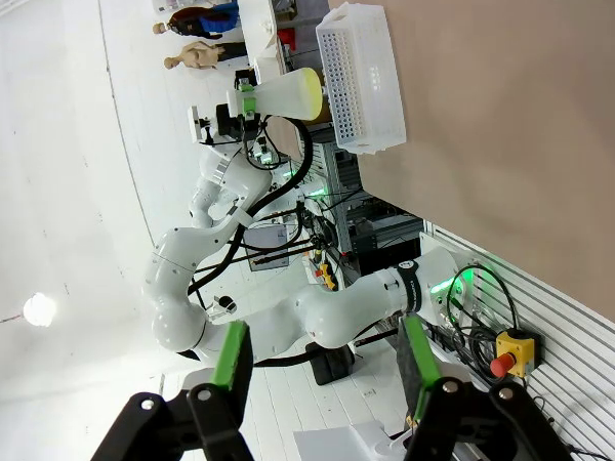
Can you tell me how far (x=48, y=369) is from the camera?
3.544 m

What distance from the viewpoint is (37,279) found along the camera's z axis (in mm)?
3890

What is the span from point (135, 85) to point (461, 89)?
14.147 ft

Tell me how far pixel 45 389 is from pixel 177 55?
4201 millimetres

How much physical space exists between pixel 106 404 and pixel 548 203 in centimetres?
402.7

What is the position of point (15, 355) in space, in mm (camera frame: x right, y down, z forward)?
(-3955, 1666, 3708)

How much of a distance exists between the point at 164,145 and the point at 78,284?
6.877 ft

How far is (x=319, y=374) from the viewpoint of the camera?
3.240 metres

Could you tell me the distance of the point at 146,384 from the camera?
11.225 ft

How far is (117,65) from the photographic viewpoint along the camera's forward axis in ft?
12.078

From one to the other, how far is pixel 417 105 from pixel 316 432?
1.209m

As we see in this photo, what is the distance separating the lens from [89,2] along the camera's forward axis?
331.9 centimetres

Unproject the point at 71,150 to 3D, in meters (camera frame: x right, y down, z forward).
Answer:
(-2.802, -0.970, 3.729)

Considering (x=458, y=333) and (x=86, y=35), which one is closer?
(x=458, y=333)

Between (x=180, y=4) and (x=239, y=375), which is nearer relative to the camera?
(x=239, y=375)

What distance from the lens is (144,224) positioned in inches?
168.25

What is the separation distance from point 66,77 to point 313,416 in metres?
4.486

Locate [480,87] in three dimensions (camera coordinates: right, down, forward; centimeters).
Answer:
(22.8, -19.1, 43.2)

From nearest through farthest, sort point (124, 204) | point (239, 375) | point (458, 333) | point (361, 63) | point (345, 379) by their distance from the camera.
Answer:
point (239, 375) < point (361, 63) < point (458, 333) < point (345, 379) < point (124, 204)

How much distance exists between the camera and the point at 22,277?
380.4 centimetres

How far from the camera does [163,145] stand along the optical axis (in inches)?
163.11

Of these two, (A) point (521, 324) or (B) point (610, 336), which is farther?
(A) point (521, 324)

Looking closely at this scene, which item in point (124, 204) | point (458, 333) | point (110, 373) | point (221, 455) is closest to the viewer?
point (221, 455)
